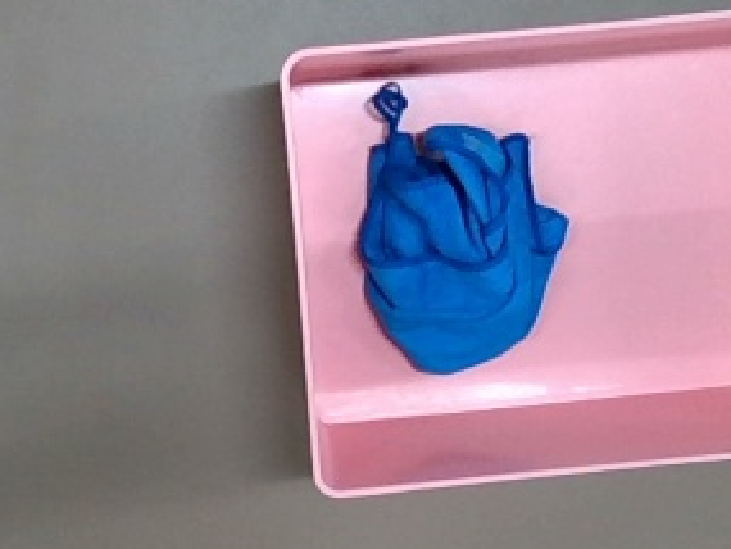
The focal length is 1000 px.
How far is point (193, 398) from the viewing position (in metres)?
0.629

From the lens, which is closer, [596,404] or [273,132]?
[273,132]

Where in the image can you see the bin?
(680,129)

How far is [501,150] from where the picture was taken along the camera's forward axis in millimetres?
614

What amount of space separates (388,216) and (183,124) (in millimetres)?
137

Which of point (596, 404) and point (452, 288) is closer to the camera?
point (452, 288)

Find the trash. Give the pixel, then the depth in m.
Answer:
(455, 255), 0.601 m

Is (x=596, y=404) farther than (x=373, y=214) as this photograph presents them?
Yes

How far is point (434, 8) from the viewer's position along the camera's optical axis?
0.615 m

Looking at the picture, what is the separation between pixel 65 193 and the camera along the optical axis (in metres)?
0.598

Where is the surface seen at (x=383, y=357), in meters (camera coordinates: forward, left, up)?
(0.643, -0.010, -0.054)

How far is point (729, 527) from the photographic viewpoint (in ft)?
2.281

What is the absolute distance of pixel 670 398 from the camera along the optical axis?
663 millimetres

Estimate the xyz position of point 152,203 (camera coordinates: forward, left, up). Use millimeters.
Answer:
(607, 132, 44)

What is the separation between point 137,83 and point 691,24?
307 millimetres

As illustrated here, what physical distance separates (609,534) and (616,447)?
0.385 feet

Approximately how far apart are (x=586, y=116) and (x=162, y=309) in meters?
0.286

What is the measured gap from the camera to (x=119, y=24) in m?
0.588

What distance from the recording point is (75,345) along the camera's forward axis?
0.612 metres
